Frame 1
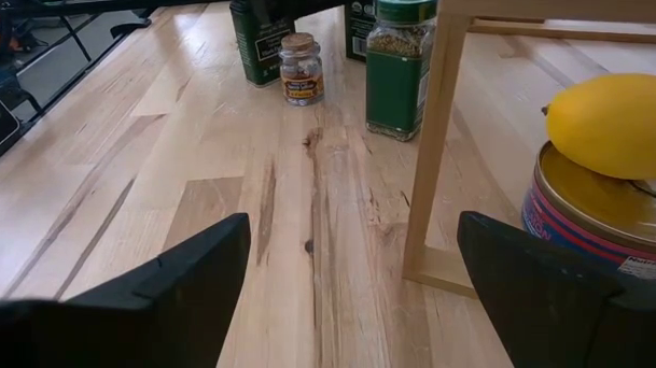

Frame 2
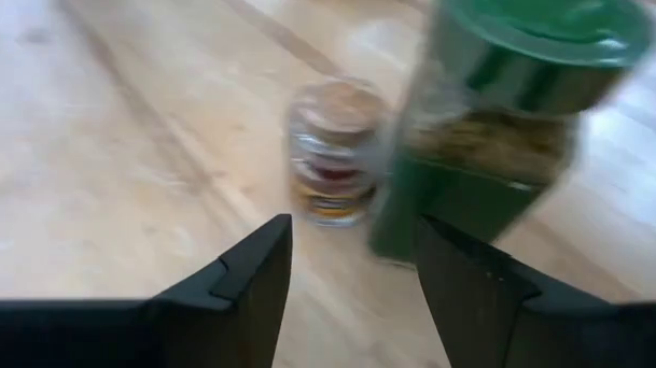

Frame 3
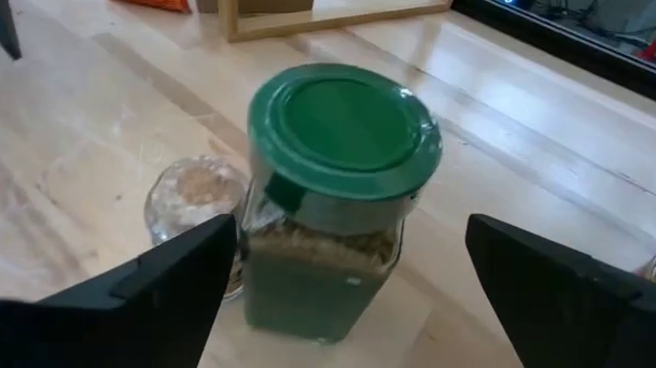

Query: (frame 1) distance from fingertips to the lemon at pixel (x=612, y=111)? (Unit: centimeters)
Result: 14.5 cm
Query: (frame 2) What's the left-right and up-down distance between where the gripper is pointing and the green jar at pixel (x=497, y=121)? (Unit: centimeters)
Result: Right: 3.2 cm / up: 3.8 cm
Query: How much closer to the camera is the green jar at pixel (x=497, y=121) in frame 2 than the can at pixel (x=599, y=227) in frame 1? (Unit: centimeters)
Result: 7.8 cm
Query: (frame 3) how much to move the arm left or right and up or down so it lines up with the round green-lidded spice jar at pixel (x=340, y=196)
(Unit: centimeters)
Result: Left: 0.7 cm / up: 2.8 cm
